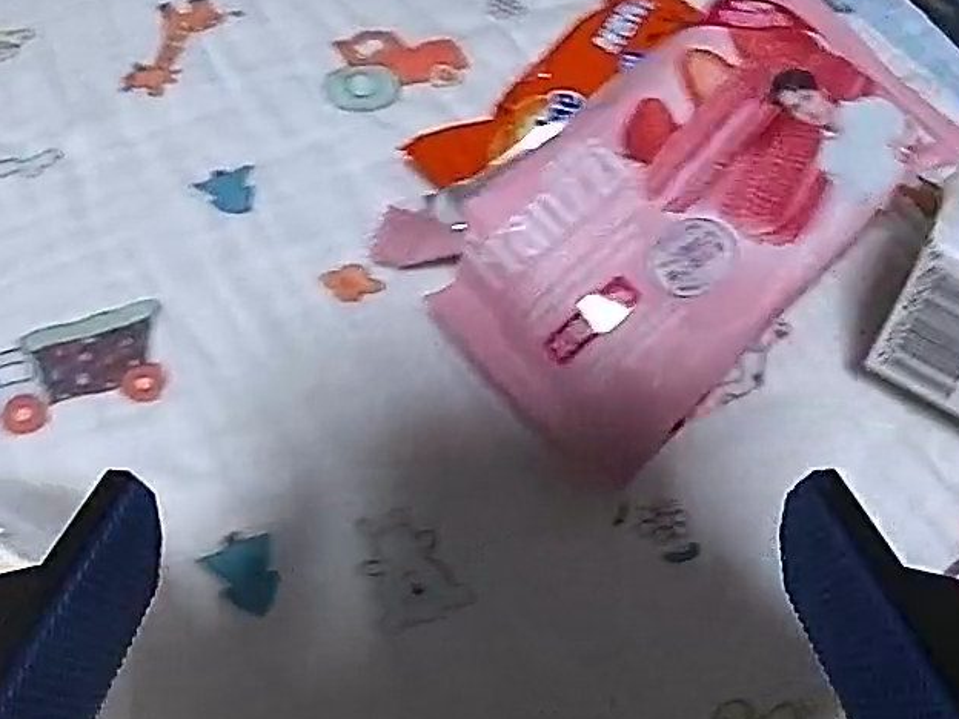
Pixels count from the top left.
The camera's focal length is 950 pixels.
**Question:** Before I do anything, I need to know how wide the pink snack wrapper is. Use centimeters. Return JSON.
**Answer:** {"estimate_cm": 6.3}

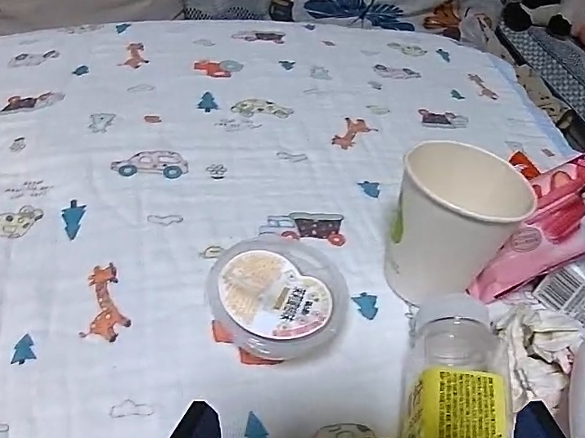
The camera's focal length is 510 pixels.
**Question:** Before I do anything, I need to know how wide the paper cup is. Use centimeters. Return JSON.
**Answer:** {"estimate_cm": 6.3}

